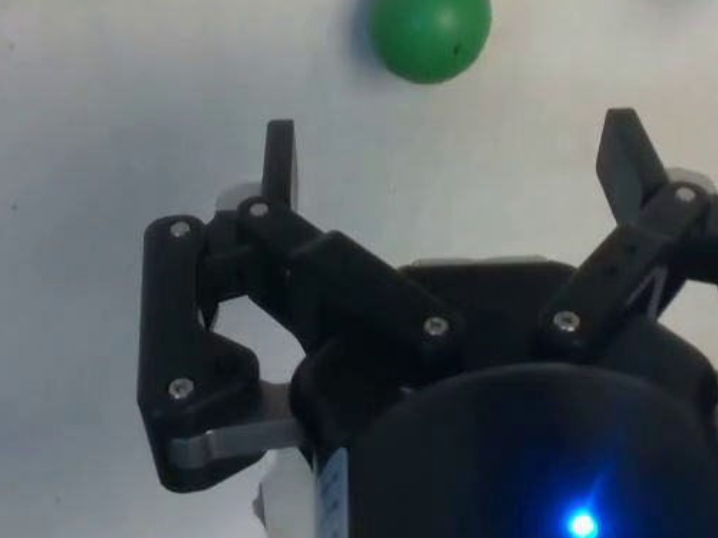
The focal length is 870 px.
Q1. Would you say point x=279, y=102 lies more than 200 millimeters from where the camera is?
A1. yep

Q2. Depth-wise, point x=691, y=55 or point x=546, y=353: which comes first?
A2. point x=546, y=353

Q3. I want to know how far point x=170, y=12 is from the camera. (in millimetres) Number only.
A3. 316

